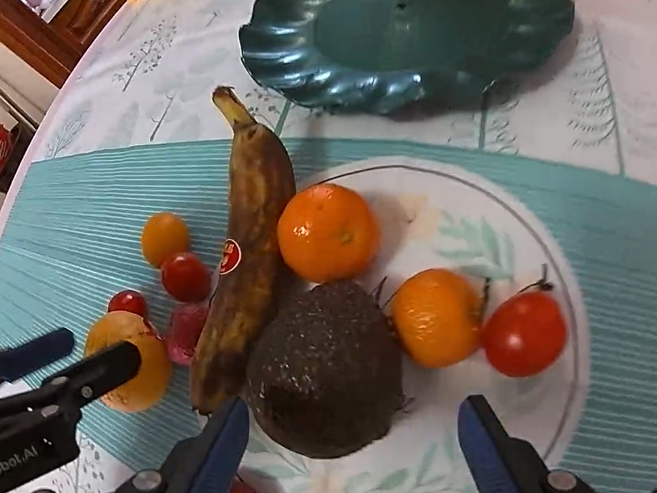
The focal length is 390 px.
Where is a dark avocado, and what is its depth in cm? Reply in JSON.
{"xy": [324, 367], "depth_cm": 13.5}
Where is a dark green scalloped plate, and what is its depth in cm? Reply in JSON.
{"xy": [392, 21], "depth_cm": 23.2}
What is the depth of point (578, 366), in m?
0.156
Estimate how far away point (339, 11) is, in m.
0.250
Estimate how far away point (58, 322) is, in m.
0.261
